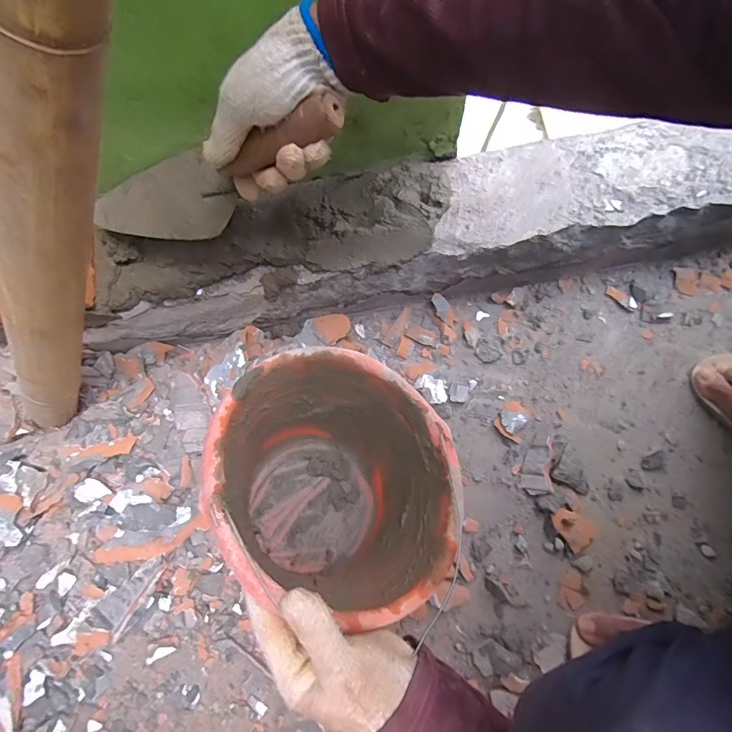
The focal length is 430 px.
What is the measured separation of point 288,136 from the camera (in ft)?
1.10

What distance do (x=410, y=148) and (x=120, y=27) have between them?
30.1 cm

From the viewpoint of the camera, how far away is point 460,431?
0.56 metres

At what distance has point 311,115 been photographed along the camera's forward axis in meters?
0.32

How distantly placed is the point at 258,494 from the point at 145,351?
0.26 m

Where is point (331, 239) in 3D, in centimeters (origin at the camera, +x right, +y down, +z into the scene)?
(-4.1, -15.0, 50.6)

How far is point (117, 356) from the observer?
0.57m

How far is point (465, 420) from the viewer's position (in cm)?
56.7

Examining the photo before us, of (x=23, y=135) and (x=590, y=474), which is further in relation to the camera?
(x=590, y=474)

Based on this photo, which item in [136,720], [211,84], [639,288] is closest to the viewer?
[211,84]

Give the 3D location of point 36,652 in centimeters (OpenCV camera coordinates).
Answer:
(-38.8, 33.8, 50.2)

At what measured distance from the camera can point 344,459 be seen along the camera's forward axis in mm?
550

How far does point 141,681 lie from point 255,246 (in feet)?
1.75

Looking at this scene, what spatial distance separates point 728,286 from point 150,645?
0.89 meters

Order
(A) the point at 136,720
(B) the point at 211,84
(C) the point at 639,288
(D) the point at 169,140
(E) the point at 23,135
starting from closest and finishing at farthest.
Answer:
(E) the point at 23,135 < (B) the point at 211,84 < (D) the point at 169,140 < (A) the point at 136,720 < (C) the point at 639,288

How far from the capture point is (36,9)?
15.6 cm

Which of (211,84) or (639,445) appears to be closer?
(211,84)

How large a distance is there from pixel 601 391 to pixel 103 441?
0.66 meters

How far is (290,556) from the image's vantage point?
48.0 centimetres

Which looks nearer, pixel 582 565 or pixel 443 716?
pixel 443 716

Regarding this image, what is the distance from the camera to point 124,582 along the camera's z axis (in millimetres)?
514

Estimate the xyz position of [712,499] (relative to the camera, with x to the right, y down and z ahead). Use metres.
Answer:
(0.427, 0.164, 0.526)

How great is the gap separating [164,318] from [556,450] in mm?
528
